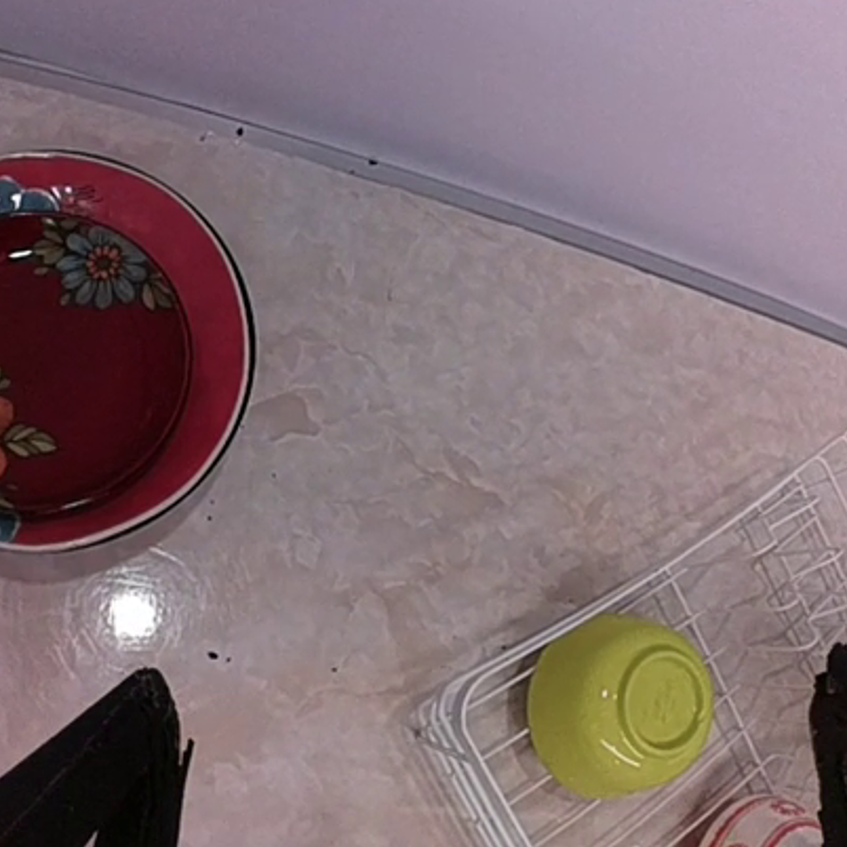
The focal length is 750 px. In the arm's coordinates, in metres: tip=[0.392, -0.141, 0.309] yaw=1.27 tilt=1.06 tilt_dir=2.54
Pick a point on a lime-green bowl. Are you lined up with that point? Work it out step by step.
Lime-green bowl: at (620, 690)
Going straight down, the gripper lands at: (217, 721)
Error right in the picture: about 0.189 m
Error up in the picture: about 0.020 m
Picture right, in the arm's axes = (cos(yaw), sin(yaw)) = (cos(1.27), sin(1.27)) = (0.296, 0.955)
Picture up, in the arm's axes = (-sin(yaw), cos(yaw)) = (-0.955, 0.296)
Move = error right * picture right + error up * picture up = 0.189 * (0.296, 0.955) + 0.020 * (-0.955, 0.296) = (0.037, 0.186) m
Target = tip + move = (0.392, -0.141) + (0.037, 0.186) = (0.429, 0.045) m
Distance to move = sqrt(0.037^2 + 0.186^2) = 0.190 m
Lined up (within 0.02 m)? 0.190 >= 0.02, so no
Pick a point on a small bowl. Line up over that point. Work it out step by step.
Small bowl: at (746, 822)
Going straight down, the gripper lands at: (217, 721)
Error right in the picture: about 0.304 m
Error up in the picture: about -0.071 m
Picture right, in the arm's axes = (cos(yaw), sin(yaw)) = (cos(1.27), sin(1.27)) = (0.296, 0.955)
Picture up, in the arm's axes = (-sin(yaw), cos(yaw)) = (-0.955, 0.296)
Move = error right * picture right + error up * picture up = 0.304 * (0.296, 0.955) + (-0.071) * (-0.955, 0.296) = (0.158, 0.269) m
Target = tip + move = (0.392, -0.141) + (0.158, 0.269) = (0.550, 0.128) m
Distance to move = sqrt(0.158^2 + 0.269^2) = 0.312 m
Lined up already (within 0.02 m)? 0.312 >= 0.02, so no
